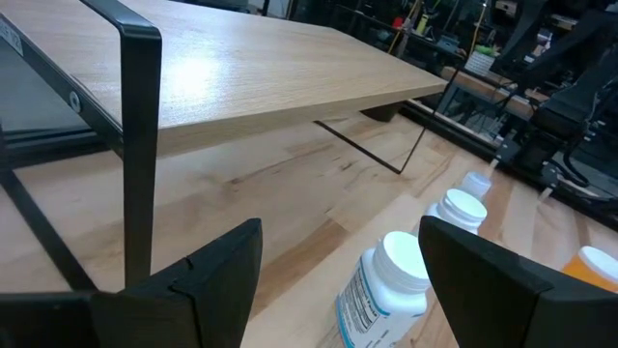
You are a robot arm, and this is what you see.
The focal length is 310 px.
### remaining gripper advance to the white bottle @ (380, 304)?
5.9 centimetres

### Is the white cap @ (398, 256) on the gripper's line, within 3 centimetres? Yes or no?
no

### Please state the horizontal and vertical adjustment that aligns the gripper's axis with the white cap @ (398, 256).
right 4.3 centimetres, then down 5.6 centimetres

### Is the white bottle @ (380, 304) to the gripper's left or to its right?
right

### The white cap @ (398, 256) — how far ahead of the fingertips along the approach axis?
6.8 centimetres

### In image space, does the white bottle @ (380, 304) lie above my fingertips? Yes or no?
no

